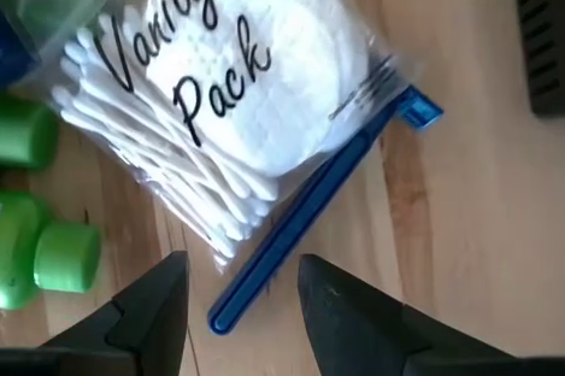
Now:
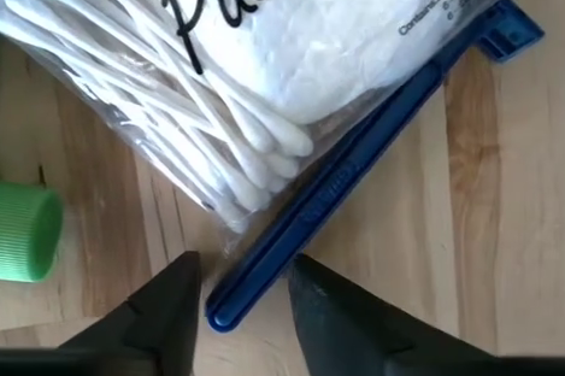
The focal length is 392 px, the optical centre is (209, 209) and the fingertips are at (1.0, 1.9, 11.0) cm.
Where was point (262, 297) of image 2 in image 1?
[250, 306]
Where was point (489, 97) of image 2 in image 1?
[414, 155]
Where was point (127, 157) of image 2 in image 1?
[148, 204]
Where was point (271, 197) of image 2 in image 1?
[251, 229]
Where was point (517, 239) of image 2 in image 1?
[448, 261]
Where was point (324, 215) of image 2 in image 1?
[293, 242]
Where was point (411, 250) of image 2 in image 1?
[365, 271]
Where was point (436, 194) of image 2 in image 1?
[381, 229]
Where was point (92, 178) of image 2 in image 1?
[122, 220]
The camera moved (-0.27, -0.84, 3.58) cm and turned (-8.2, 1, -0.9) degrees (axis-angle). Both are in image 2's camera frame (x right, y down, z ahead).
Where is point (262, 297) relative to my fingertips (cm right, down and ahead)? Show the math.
In image 1: (250, 306)
Lens distortion: small
Without the rotation = (250, 306) rotated by (8.2, -1, 0.9) degrees = (241, 249)
Disparity in y = 249 - 297 = -48 px
Pixels from centre = 249 - 209 = 40 px
Depth = (focal length · move down - pixels from centre · move ahead) / disparity = (392 · (-0.84) - 40 · 3.58) / (-48) = (-329.28 - 143.2) / (-48) = -472.48 / (-48) = 9.8 cm
Right of the camera = (x - centre x) · depth / focal length = (262 - 209) · 9.8 / 392 = 1.3 cm
Down from the camera = (y - centre y) · depth / focal length = (297 - 209) · 9.8 / 392 = 2.2 cm
From the fingertips = (right, down, depth) - fingertips = (1.3, 2.2, 9.8) - (1.0, 1.9, 11.0) = (0.3, 0.3, -1.2) cm
Would closing now pinch that exact spot? yes
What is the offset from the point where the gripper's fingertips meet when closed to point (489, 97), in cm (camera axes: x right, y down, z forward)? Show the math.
In image 1: (414, 155)
Lens distortion: small
Without the rotation = (414, 155) rotated by (8.2, -1, 0.9) degrees = (413, 100)
Disparity in x = 413 - 489 = -76 px
Pixels from centre = 413 - 209 = 204 px
Depth = (focal length · move right - pixels from centre · move ahead) / disparity = (392 · (-0.27) - 204 · 3.58) / (-76) = (-105.84 - 730.32) / (-76) = -836.16 / (-76) = 11.0 cm
Right of the camera ≈ 8.0 cm
Down from the camera ≈ -3.2 cm
From the fingertips = (right, down, depth) - fingertips = (8.0, -3.2, 11.0) - (1.0, 1.9, 11.0) = (7.0, -5.1, 0.0) cm
Would closing now pinch that exact spot? no
